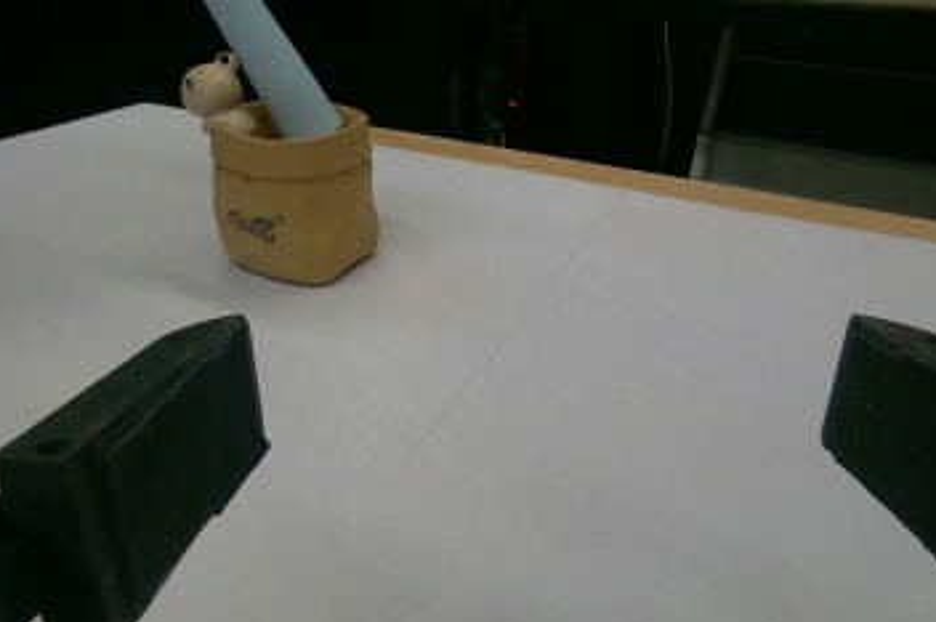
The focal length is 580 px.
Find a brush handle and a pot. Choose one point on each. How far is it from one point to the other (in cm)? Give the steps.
Brush handle: pixel (267, 59), depth ≈ 26.7 cm
Pot: pixel (293, 200), depth ≈ 27.1 cm
Difference across the image ≈ 6.6 cm
Depth difference = 27.1 − 26.7 = 0.4 cm
Total distance = √(difference across the image² + depth difference²) = √(6.6² + 0.4²) = 6.6 cm
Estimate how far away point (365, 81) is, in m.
1.39
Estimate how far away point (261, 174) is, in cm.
26.4
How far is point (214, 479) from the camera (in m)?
0.07
